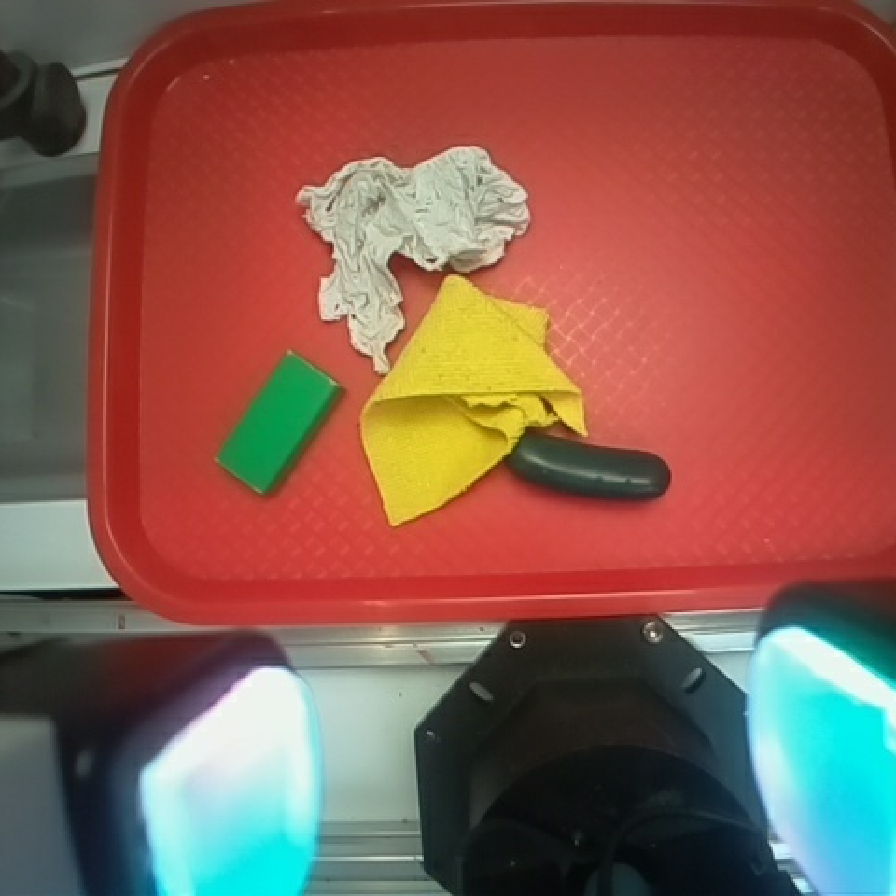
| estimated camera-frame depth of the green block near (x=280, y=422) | 27 centimeters |
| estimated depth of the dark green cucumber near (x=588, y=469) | 26 centimeters |
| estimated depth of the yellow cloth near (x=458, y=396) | 26 centimeters |
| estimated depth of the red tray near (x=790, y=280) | 29 centimeters |
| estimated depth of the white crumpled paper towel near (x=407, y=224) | 27 centimeters |
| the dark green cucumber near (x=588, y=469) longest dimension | 7 centimeters |
